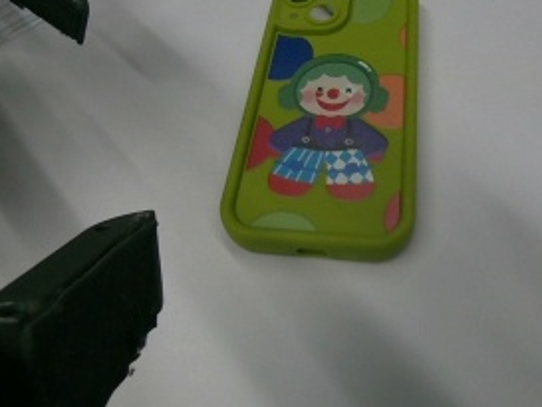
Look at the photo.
Prompt: Camera distance of the case at pixel 328,120 (centimetres)? Format: JSON
Response: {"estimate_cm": 18.3}

Prompt: Camera distance of the surface at 249,298 (centimetres)? Format: JSON
Response: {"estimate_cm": 16.7}

Prompt: Camera distance of the surface at 483,0 (centimetres)? Format: JSON
Response: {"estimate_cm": 21.3}

Prompt: Camera distance of the surface at 20,137 (centimetres)? Format: JSON
Response: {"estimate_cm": 23.1}

Prompt: Camera distance of the surface at 461,189 (centimetres)? Format: JSON
Response: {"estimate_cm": 16.8}

Prompt: Camera distance of the surface at 54,116 (centimetres)? Format: JSON
Response: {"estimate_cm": 23.3}

